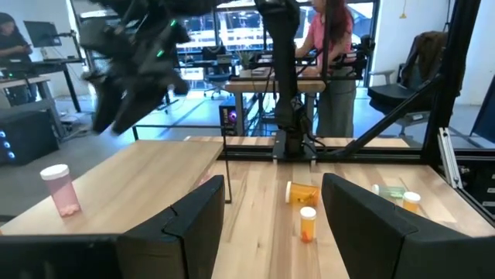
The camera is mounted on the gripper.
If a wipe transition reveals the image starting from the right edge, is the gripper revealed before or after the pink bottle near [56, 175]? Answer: before
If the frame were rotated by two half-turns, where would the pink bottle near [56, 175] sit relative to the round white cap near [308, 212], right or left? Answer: left
